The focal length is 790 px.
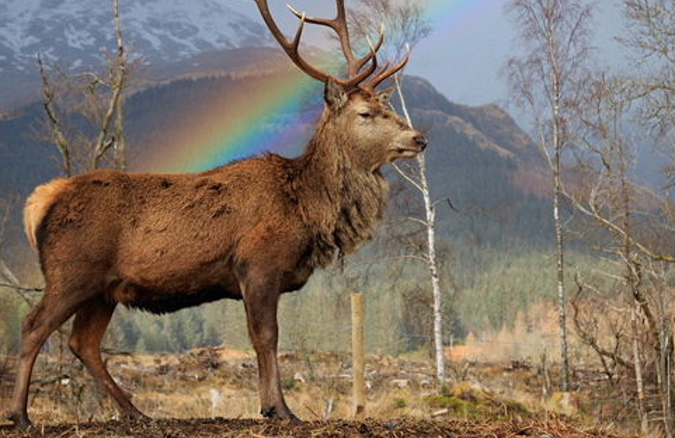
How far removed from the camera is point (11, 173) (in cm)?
5516

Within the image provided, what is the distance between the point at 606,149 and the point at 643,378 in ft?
18.8

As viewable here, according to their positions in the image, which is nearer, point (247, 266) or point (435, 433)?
point (435, 433)

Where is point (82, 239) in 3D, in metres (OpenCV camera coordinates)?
(-2.21, 0.18, 6.80)

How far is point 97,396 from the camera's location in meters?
14.8

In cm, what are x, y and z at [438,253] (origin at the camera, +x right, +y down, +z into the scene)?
(292, 99, 2294)

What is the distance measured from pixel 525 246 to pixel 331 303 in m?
53.6

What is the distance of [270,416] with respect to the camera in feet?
21.8

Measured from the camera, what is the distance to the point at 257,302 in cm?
669

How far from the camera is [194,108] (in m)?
69.8

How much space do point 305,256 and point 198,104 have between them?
66862mm

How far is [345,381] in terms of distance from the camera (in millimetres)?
21257

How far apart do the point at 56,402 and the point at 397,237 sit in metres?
10.9

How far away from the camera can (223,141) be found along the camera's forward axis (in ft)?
110

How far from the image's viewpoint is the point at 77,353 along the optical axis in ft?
23.8

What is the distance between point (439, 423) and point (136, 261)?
114 inches

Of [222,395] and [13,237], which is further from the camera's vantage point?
[13,237]

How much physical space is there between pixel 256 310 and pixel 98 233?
5.03ft

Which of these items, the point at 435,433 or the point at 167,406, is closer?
the point at 435,433

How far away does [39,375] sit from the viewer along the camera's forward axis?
17.6 meters

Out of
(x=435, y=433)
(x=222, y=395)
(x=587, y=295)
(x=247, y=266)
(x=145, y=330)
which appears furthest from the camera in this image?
(x=145, y=330)

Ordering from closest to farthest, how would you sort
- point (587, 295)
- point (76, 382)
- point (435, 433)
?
1. point (435, 433)
2. point (76, 382)
3. point (587, 295)

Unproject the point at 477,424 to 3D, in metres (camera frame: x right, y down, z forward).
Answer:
(1.08, 1.59, 6.17)
